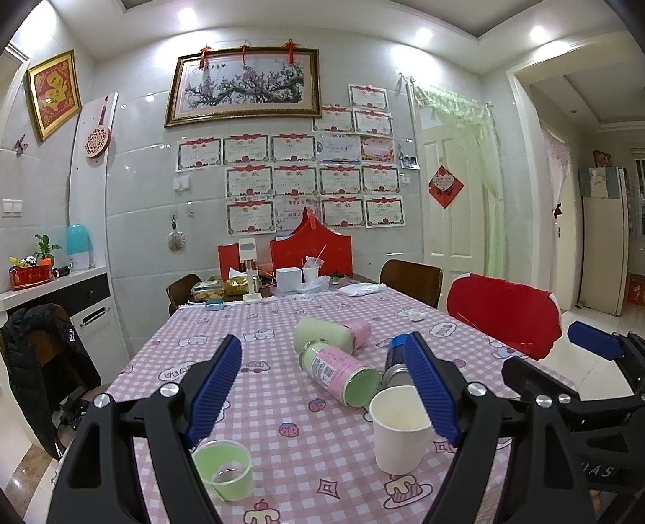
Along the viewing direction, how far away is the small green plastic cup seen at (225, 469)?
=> Approximately 20.5 centimeters.
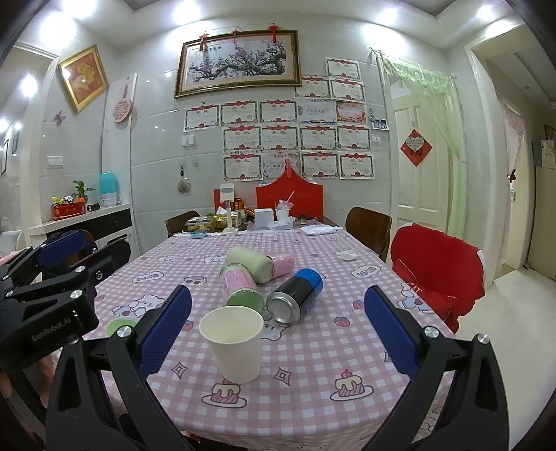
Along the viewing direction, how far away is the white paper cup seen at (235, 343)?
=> Approximately 18.7 centimeters.
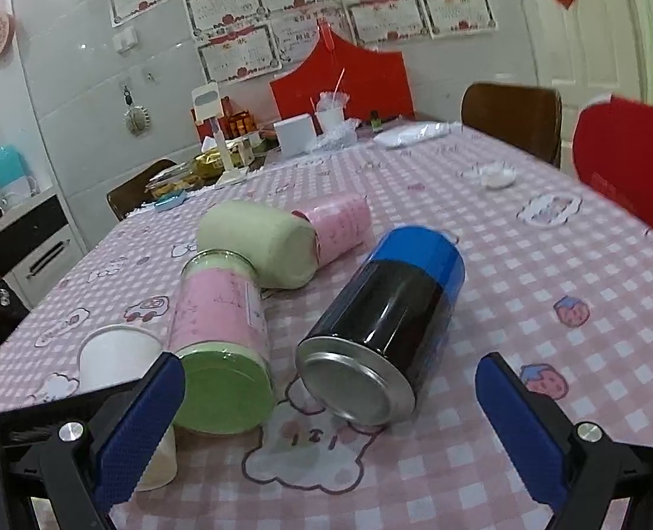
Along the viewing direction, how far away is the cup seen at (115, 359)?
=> Approximately 18.3 centimeters.
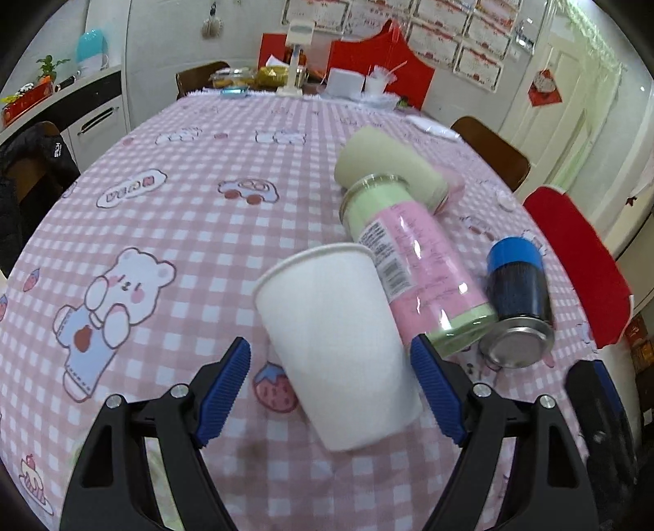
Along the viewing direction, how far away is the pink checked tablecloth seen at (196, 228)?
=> Approximately 19.6 centimeters.
